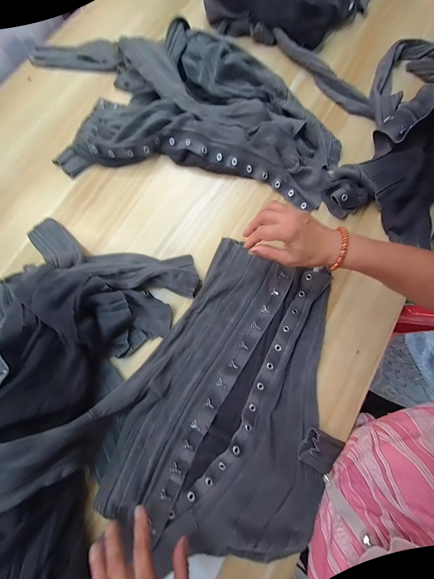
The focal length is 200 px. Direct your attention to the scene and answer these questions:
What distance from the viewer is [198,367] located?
35.6 cm

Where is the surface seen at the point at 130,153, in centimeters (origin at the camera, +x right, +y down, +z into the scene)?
(-17.7, -27.8, 42.0)

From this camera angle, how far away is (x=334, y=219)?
416 millimetres

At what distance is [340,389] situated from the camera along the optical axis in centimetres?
35.8

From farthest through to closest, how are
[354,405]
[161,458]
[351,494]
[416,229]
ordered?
[416,229] > [354,405] > [161,458] > [351,494]

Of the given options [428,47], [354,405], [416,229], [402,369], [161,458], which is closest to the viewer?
[161,458]

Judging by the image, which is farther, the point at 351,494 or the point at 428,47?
the point at 428,47

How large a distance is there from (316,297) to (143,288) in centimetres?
31.5

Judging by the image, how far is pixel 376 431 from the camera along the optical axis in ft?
0.85

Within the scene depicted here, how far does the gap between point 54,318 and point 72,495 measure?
259 millimetres

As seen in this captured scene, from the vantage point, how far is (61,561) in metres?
0.27

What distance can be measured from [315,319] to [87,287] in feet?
1.26

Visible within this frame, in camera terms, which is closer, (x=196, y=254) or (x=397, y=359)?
(x=196, y=254)

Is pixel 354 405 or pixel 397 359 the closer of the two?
pixel 354 405

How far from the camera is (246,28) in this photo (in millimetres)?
488

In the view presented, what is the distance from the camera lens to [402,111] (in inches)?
15.61

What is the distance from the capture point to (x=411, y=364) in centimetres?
101.6

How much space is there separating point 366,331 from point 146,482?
43.9 cm

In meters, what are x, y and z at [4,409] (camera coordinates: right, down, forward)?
(-0.265, 0.150, 0.256)

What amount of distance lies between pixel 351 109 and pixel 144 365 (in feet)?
2.29

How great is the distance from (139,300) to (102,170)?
0.30 metres

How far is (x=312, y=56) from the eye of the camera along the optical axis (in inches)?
18.59

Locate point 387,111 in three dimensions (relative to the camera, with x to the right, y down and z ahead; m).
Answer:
(0.355, -0.370, 0.425)
